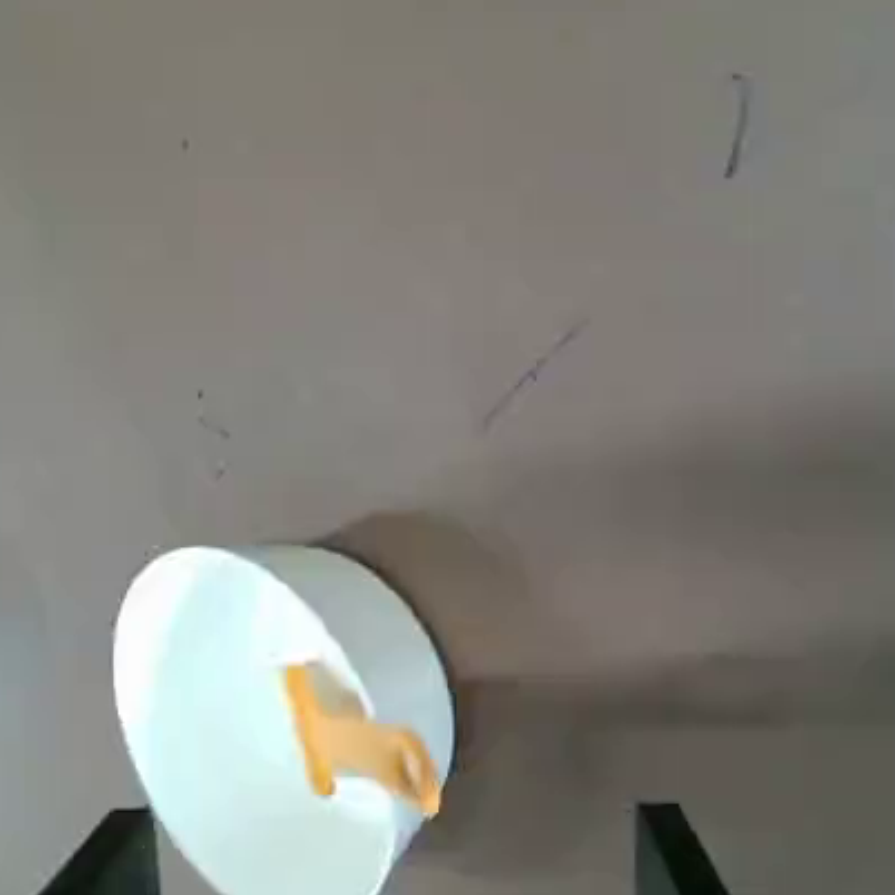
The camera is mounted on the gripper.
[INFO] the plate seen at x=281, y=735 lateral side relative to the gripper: left
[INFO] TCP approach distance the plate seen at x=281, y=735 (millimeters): 141
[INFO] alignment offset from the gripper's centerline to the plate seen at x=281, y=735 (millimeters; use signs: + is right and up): -51, -40
